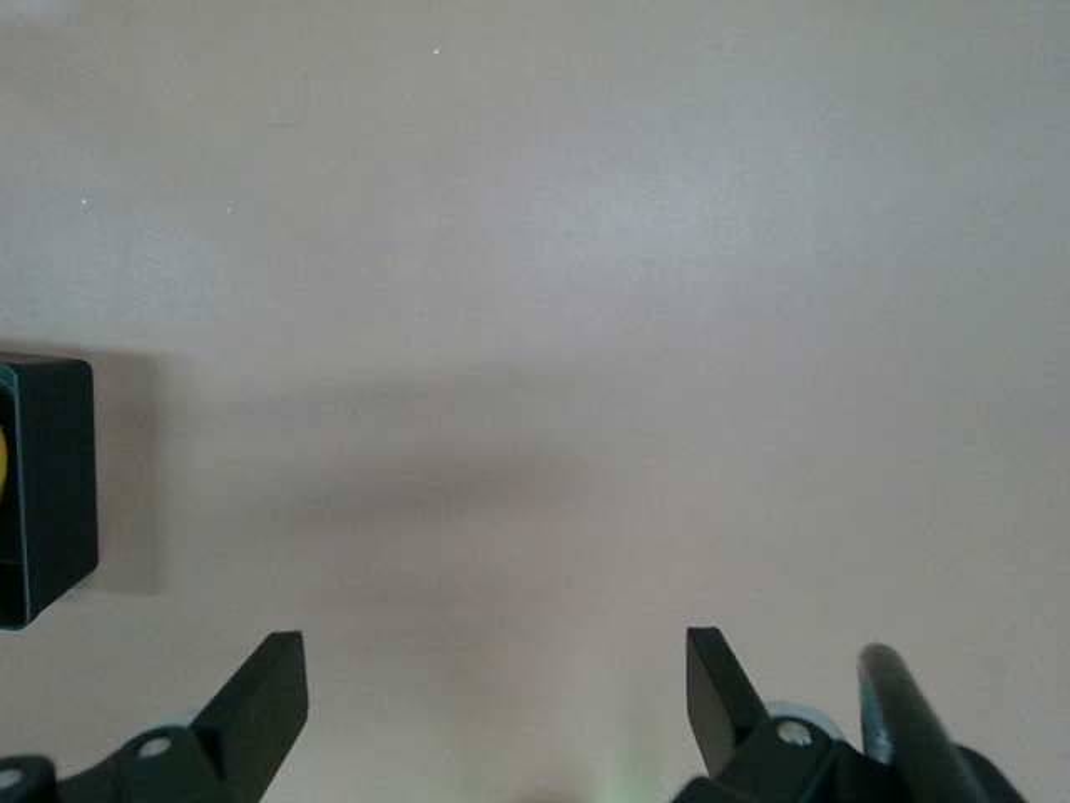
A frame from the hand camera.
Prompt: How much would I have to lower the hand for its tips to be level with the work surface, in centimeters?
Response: 46.8 centimetres

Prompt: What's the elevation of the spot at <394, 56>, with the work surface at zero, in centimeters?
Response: 0.0 centimetres

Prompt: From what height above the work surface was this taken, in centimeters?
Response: 61.8 centimetres

